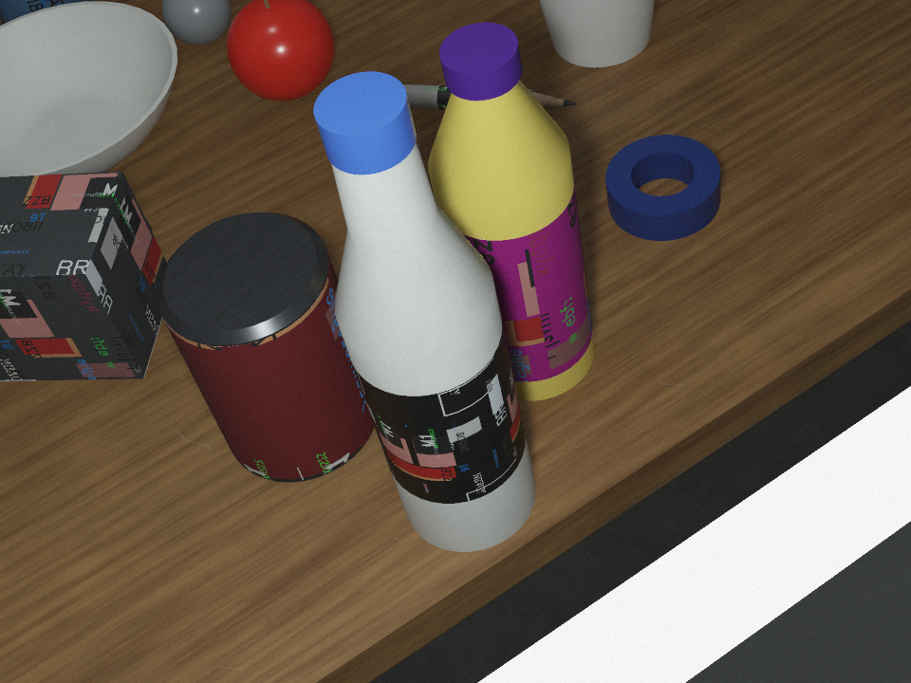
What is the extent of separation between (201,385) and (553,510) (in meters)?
0.163

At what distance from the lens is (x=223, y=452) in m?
0.633

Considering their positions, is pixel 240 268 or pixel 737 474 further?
pixel 737 474

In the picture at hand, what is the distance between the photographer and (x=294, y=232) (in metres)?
0.561

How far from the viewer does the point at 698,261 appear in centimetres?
66.0

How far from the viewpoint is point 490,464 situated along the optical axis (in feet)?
1.750

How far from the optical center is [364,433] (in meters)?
0.614

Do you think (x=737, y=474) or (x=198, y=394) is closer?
(x=198, y=394)

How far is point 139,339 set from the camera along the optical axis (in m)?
0.664

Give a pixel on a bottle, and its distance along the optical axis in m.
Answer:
[514,207], 0.524 m

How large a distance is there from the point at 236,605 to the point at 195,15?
0.393 metres

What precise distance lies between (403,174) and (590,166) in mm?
302

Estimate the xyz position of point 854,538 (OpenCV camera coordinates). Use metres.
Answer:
(0.067, 0.033, 0.221)

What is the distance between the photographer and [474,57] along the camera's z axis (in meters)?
0.495

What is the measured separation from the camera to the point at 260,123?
0.781 meters

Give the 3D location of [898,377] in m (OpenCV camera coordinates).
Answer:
(0.550, 0.044, 1.647)

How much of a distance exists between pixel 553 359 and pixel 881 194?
0.658 feet

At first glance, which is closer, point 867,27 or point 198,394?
point 198,394
